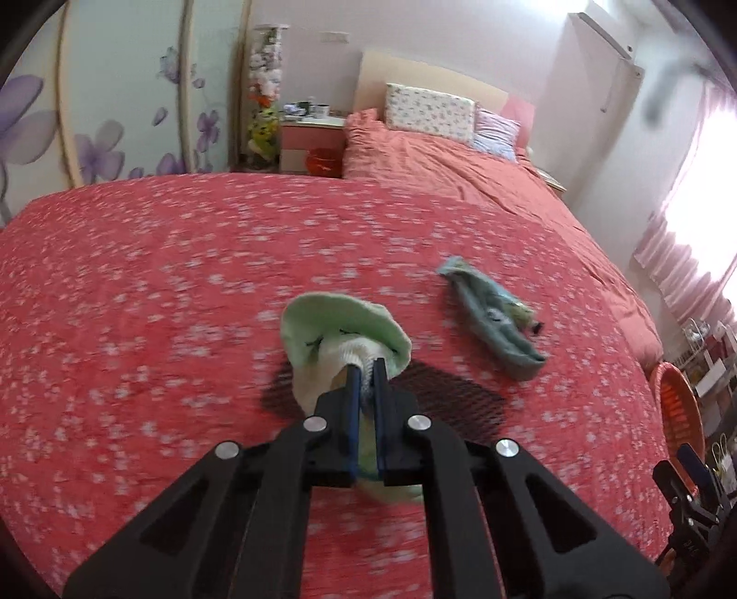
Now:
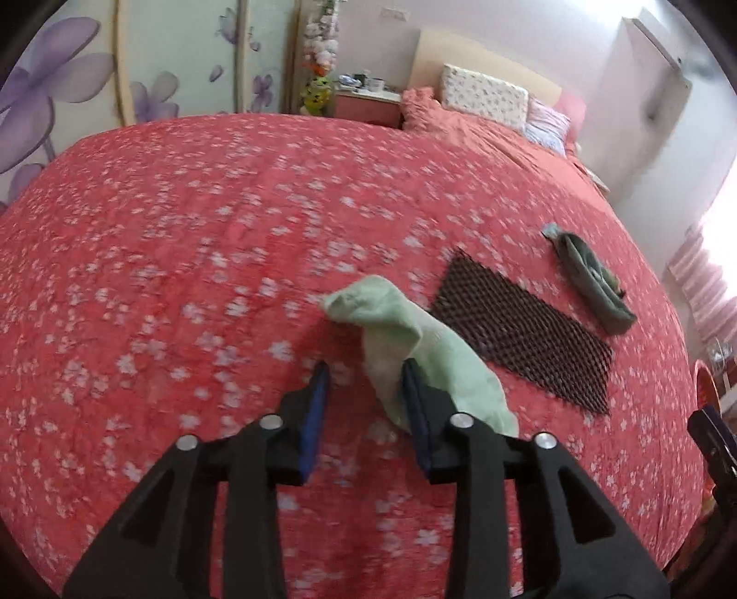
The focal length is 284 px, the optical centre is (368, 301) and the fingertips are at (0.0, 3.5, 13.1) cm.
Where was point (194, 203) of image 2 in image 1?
[100, 290]
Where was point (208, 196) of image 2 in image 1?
[111, 283]
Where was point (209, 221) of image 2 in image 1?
[108, 310]
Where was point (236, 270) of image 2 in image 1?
[122, 358]
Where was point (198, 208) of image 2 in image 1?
[102, 296]
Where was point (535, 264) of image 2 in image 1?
[415, 315]
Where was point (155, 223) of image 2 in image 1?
[74, 310]
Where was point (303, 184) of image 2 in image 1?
[183, 262]
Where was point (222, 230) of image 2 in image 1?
[116, 318]
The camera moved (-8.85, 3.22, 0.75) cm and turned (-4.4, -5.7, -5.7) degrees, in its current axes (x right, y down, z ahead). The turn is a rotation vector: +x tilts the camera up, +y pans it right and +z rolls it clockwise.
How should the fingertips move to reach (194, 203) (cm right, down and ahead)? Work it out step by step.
Same point in image 1: (100, 290)
Lens distortion: too large to triangulate
Depth ≈ 19.1 cm
Right of the camera ≈ -14.3 cm
Down from the camera ≈ -8.0 cm
From the fingertips = (right, down, depth) - fingertips = (-14.3, -8.0, 19.1) - (0.0, 3.5, 13.1) = (-14.3, -11.5, 6.0) cm
Between the fingers? no
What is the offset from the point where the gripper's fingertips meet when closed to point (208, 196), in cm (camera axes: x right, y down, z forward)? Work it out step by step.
Same point in image 1: (111, 283)
Lens distortion: too large to triangulate
Depth ≈ 19.8 cm
Right of the camera ≈ -13.4 cm
Down from the camera ≈ -8.7 cm
From the fingertips = (right, down, depth) - fingertips = (-13.4, -8.7, 19.8) - (0.0, 3.5, 13.1) = (-13.4, -12.2, 6.7) cm
Between the fingers? no
